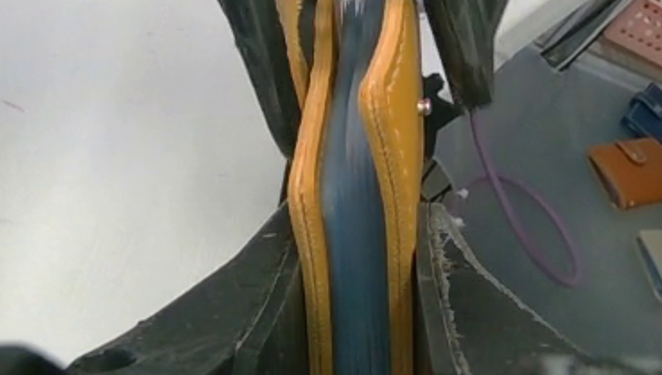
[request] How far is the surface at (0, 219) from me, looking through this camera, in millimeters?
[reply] Maybe 539 millimeters.
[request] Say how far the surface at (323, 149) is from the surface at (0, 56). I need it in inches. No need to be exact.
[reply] About 22 inches.
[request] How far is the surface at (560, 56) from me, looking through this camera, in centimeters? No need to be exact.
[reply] I'd estimate 89 centimeters.
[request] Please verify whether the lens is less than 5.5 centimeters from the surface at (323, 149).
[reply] No.
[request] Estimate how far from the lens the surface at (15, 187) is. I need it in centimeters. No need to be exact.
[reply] It's 55 centimeters away.
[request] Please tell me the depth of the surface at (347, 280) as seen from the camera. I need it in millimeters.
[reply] The camera is 117 millimeters from the surface at (347, 280).
